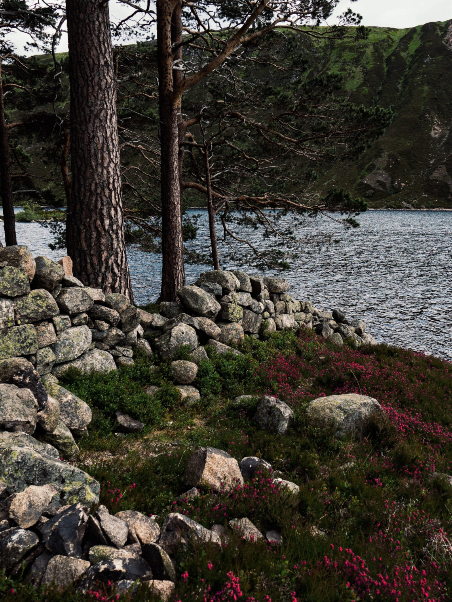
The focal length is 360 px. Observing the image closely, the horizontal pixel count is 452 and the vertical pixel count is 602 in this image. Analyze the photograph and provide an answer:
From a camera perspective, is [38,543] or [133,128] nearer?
[38,543]

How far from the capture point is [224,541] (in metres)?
3.64

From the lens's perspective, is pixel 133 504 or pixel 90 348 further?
pixel 90 348

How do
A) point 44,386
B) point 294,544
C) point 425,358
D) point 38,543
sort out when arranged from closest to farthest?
1. point 38,543
2. point 294,544
3. point 44,386
4. point 425,358

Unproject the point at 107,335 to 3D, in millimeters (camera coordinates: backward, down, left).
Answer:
(-7680, 726, 2488)

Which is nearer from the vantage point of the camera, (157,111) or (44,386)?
(44,386)

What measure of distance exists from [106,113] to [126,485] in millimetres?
7840

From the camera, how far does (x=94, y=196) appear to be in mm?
8340

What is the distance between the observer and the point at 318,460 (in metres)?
5.97

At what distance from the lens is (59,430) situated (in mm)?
4976

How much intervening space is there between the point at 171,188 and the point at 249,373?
21.3 feet

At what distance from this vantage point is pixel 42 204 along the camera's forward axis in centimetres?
1931

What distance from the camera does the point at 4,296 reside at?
5.73 m

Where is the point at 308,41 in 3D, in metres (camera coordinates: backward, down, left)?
(-12.54, -9.26, -2.93)

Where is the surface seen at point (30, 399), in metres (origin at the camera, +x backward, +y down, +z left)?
(-4.36, 1.17, 2.31)

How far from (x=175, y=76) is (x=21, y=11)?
5.58 m

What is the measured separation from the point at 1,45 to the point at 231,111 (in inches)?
420

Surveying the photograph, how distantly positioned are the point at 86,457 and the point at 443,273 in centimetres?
3913

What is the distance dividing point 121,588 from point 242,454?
3.33 m

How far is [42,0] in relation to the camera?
11787mm

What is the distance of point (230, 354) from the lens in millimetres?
9336

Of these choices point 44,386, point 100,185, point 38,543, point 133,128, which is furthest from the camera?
point 133,128

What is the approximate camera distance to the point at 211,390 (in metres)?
8.21
